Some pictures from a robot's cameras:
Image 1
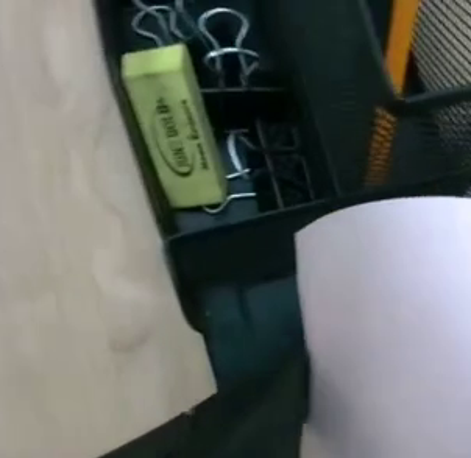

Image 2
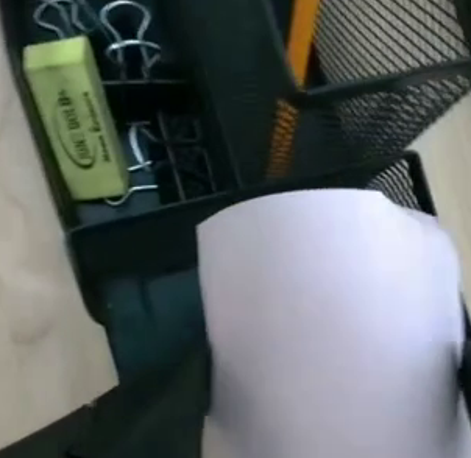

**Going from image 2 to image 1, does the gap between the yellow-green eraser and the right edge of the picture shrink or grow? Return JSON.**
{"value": "shrink"}

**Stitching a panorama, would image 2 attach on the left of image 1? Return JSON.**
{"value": "no"}

